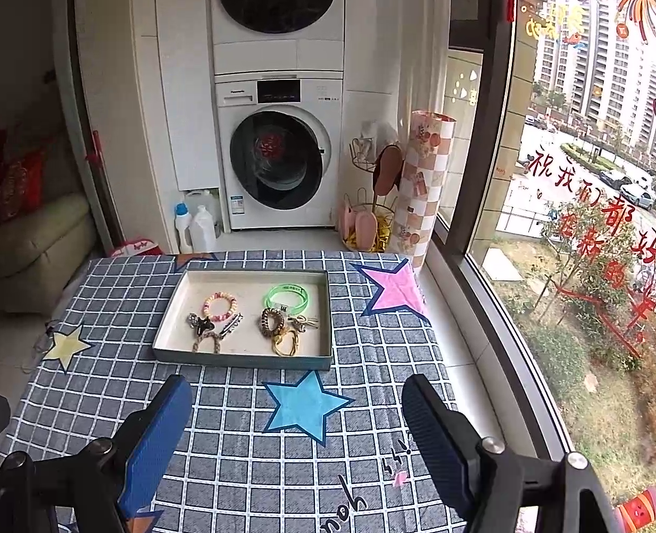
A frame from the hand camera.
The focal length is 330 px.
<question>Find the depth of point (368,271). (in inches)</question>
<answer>Roughly 27.7 inches</answer>
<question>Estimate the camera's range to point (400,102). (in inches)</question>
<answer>Roughly 55.8 inches</answer>
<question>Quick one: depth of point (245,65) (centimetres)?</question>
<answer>Roughly 125.4 centimetres</answer>
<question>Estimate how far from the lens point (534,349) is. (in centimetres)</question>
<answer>Roughly 97.9 centimetres</answer>
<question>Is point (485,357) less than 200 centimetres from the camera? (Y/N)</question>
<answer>Y</answer>
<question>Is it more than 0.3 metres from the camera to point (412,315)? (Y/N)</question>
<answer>Y</answer>
